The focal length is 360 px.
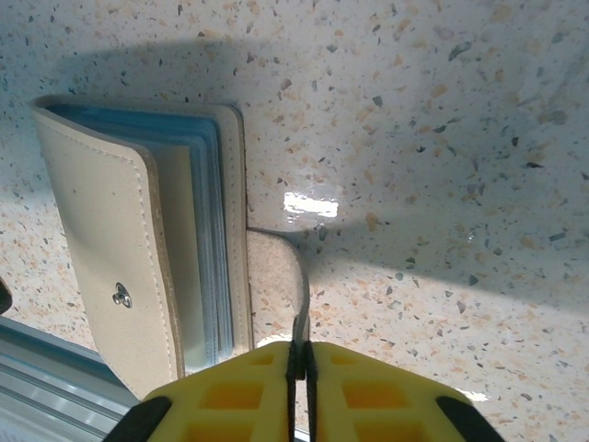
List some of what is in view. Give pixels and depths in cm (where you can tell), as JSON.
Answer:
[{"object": "holder", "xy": [111, 239], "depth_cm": 9.9}, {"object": "pale blue inner sleeves", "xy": [207, 230]}]

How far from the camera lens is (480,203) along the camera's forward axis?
3.76 inches

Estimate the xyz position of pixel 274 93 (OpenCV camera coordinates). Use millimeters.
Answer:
(-6, -38, 103)

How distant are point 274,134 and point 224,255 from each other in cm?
4.5

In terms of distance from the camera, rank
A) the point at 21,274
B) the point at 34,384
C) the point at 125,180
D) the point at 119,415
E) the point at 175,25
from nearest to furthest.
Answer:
the point at 125,180
the point at 175,25
the point at 21,274
the point at 119,415
the point at 34,384

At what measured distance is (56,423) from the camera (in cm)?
26.2

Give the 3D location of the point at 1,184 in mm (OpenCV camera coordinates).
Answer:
(-138, -19, 167)

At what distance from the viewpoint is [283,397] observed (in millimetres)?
64

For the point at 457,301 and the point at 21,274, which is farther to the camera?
the point at 21,274

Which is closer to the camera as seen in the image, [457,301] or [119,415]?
[457,301]

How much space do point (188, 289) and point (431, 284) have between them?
0.07 meters

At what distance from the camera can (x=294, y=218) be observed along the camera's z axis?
118 millimetres

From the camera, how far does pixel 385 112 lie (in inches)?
3.72

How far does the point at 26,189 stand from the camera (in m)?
0.16

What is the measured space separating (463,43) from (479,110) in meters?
0.02

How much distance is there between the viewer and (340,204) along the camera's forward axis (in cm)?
11.0

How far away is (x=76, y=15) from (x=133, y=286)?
9.0 cm

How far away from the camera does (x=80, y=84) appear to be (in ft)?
0.41
